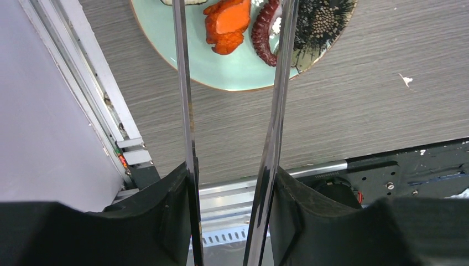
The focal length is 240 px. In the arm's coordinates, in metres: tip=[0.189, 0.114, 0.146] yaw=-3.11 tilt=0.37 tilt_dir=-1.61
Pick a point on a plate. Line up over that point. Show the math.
Plate: pixel (235, 72)
Spot straight below the gripper: (229, 90)
Error right in the picture ≈ 0.007 m
Error up in the picture ≈ 0.027 m
Picture right, in the arm's axes = (cos(yaw), sin(yaw)) = (cos(-3.11), sin(-3.11)) = (-1.000, -0.032)
Picture up, in the arm's axes = (-sin(yaw), cos(yaw)) = (0.032, -1.000)
Move = error right × picture right + error up × picture up = 0.007 × (-1.000, -0.032) + 0.027 × (0.032, -1.000) = (-0.006, -0.027) m
Target = tip + move = (0.189, 0.114) + (-0.006, -0.027) = (0.183, 0.087) m
Length of the move = √((-0.006)² + (-0.027)²) = 0.028 m
Lined up before moving (within 0.02 m)? 0.028 ≥ 0.02, so no
